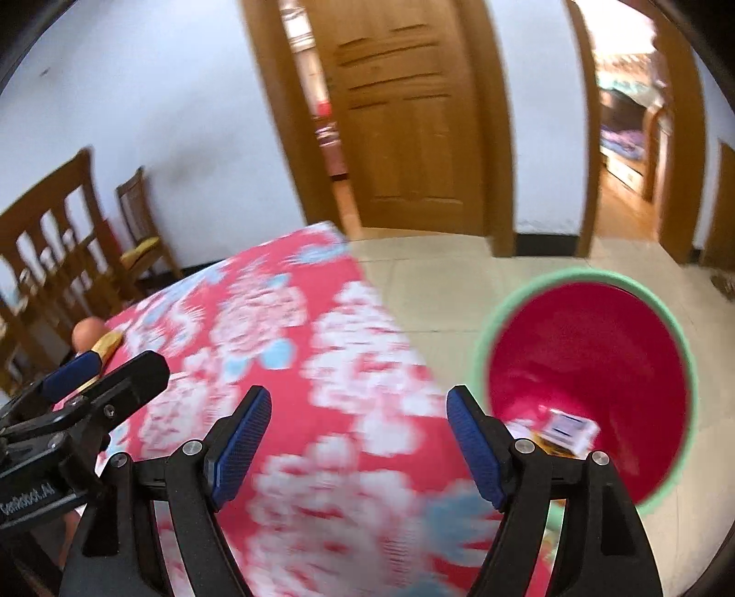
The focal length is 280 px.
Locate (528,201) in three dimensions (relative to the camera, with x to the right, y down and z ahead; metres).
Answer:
(0.733, -0.490, 1.012)

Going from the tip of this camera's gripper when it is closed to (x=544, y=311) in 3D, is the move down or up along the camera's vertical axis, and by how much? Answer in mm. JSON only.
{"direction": "up", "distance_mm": 39}

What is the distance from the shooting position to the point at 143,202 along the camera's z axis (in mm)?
1249

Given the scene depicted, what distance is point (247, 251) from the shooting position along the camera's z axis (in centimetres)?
45.0

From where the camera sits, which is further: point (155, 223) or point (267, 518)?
point (155, 223)

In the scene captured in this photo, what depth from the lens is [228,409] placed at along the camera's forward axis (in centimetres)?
20.3

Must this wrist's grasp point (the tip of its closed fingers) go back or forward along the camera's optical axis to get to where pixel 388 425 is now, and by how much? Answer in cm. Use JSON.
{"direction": "forward", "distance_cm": 4.1}

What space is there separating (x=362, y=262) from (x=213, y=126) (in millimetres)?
1063

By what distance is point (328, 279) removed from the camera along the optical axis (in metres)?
0.317

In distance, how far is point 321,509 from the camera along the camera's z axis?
134 millimetres

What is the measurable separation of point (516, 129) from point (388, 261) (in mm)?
881

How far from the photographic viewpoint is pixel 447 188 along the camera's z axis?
4.310 ft

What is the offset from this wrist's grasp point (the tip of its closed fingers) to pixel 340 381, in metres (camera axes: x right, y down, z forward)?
(-0.016, 0.014, 0.076)

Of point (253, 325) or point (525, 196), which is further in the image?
point (525, 196)

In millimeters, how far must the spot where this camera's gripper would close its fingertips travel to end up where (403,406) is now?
61

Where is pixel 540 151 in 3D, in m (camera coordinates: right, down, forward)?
(0.734, -0.664, 0.847)

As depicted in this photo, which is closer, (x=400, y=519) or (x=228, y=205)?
(x=400, y=519)

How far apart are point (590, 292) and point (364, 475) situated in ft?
0.917

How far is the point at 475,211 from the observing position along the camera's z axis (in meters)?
1.309

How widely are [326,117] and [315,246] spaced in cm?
267.4

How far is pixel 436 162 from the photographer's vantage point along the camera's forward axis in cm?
125.1

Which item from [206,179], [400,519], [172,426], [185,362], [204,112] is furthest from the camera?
[206,179]

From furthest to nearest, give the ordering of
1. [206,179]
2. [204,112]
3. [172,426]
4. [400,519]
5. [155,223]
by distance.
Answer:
[155,223]
[206,179]
[204,112]
[172,426]
[400,519]

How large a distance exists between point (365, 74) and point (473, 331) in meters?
1.332

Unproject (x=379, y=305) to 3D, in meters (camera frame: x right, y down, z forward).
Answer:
(0.018, -0.008, 0.264)

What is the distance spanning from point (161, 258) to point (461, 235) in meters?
1.916

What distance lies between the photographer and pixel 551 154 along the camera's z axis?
837 millimetres
